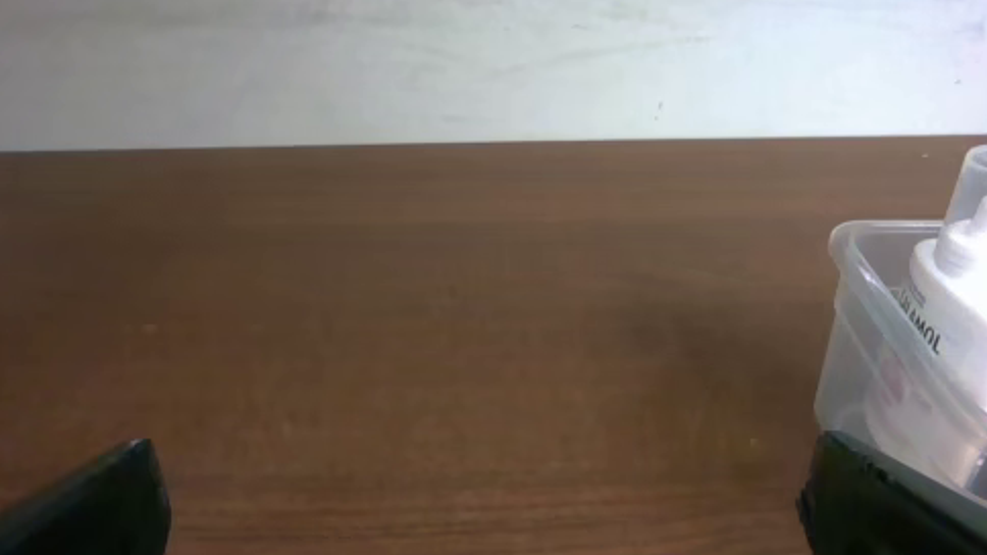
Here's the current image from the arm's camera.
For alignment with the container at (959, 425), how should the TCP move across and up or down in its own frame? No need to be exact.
15 centimeters right, 7 centimeters down.

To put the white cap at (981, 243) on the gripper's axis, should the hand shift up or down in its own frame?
Down.

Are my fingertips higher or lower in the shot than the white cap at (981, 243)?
Lower.

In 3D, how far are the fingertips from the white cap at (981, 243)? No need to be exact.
24 centimeters.

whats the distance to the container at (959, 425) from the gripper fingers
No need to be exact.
18 centimeters.

